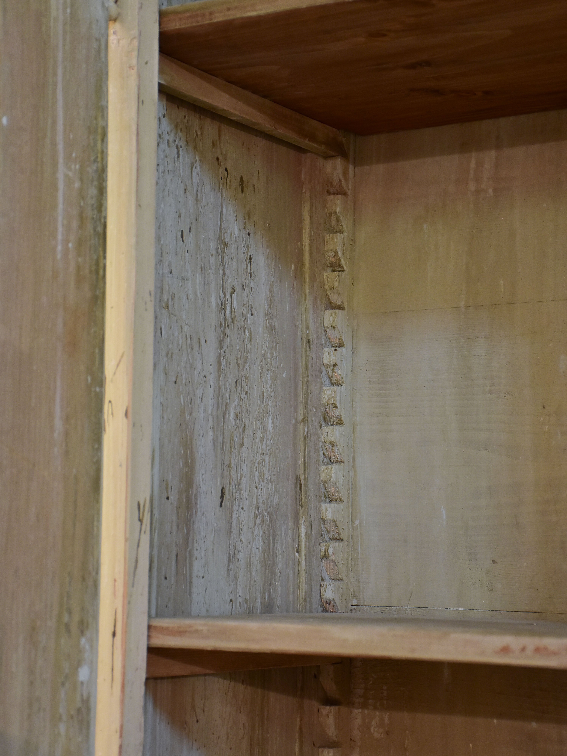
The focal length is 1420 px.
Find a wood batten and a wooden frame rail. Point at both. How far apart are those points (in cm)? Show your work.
Wood batten: at (220, 661), depth ≈ 124.0 cm
Wooden frame rail: at (247, 109), depth ≈ 130.6 cm
Gap across the image ≈ 49.4 cm
Depth gap = 130.6 - 124.0 = 6.6 cm
Total distance = √(gap across the image² + depth gap²) = √(49.4² + 6.6²) = 49.8 cm
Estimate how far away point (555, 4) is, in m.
1.122
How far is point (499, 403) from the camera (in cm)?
136.7
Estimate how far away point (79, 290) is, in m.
1.159
